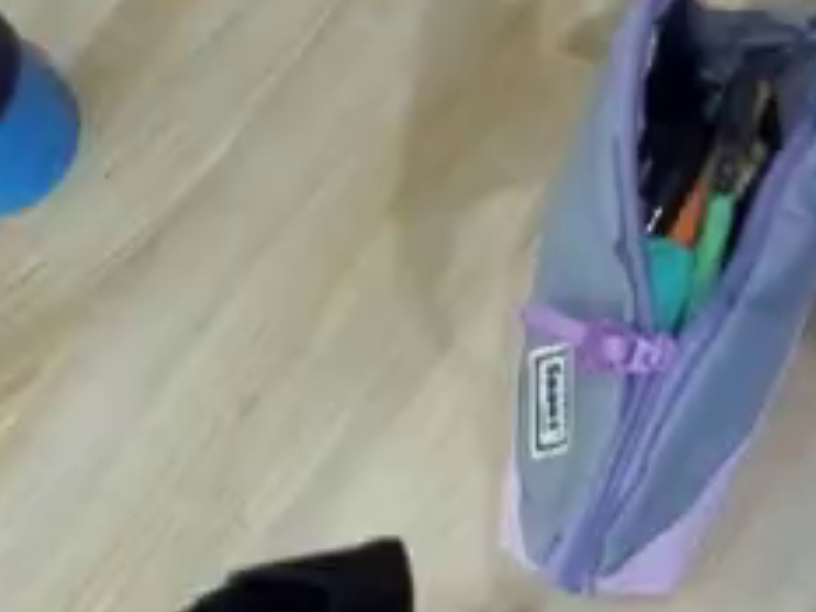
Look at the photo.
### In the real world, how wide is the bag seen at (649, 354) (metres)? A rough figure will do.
~0.09 meters.

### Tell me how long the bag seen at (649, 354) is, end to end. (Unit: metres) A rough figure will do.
~0.22 meters.

